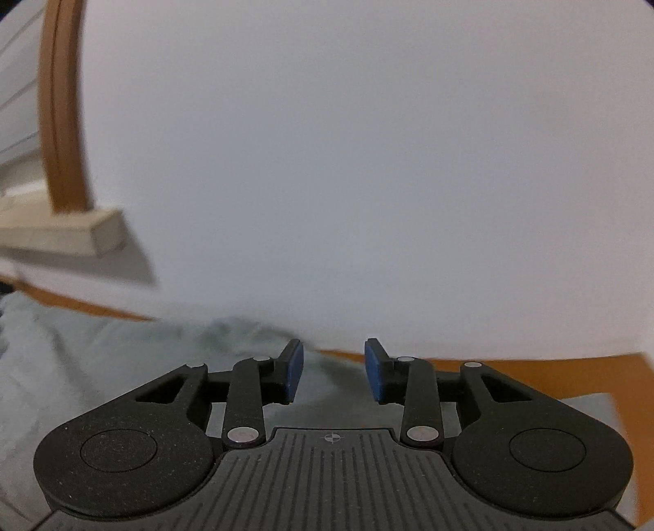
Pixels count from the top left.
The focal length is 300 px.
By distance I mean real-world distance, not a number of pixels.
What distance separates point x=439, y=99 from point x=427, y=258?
around 102 millimeters
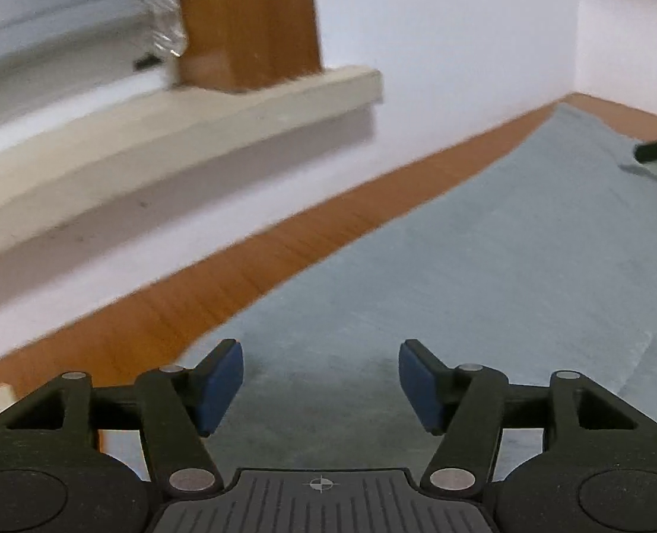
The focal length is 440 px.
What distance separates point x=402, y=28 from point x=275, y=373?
around 326 millimeters
